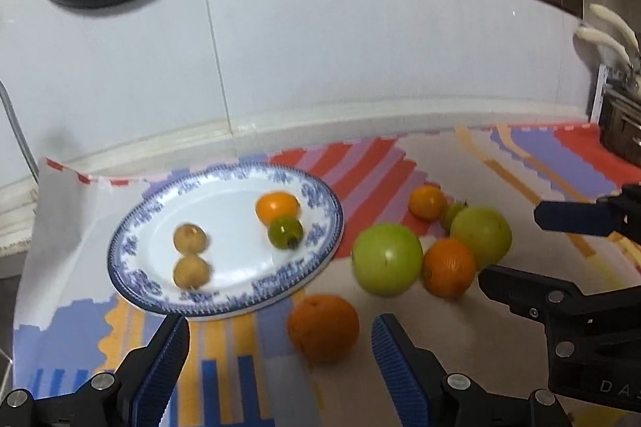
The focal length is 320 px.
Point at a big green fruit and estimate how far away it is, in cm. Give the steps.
Position in the image: (387, 255)
Endpoints: (383, 223), (392, 295)
Apparent size = √((392 - 383)² + (295 - 223)²) = 73 px
Physical size ≈ 4.8 cm
Distance = focal length × physical size / apparent size = 320 × 4.8 / 73 = 21.0 cm
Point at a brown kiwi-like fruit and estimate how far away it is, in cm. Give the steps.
Position in the image: (192, 272)
Endpoints: (173, 272), (210, 272)
Apparent size = 210 - 173 = 37 px
Physical size ≈ 2.8 cm
Distance = focal length × physical size / apparent size = 320 × 2.8 / 37 = 24.2 cm
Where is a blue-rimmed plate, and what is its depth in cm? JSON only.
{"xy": [253, 275], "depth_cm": 24.5}
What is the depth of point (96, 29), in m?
0.273
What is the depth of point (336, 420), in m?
0.154
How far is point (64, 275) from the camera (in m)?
0.284
